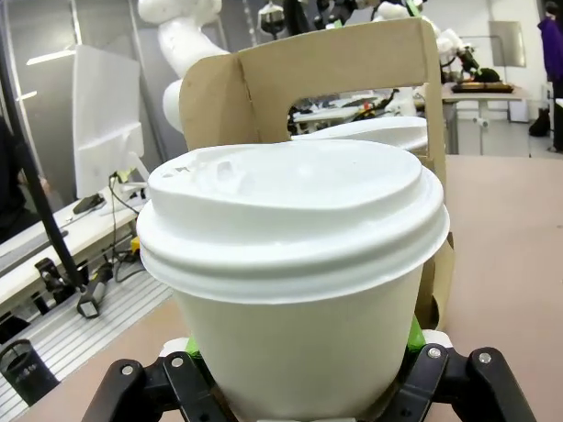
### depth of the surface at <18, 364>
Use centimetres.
I'd say 36.4 centimetres.

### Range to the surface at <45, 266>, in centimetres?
Somewhere near 65.9 centimetres.

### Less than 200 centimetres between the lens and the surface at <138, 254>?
Yes.

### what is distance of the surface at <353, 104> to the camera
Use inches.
Roughly 96.6 inches from the viewpoint.

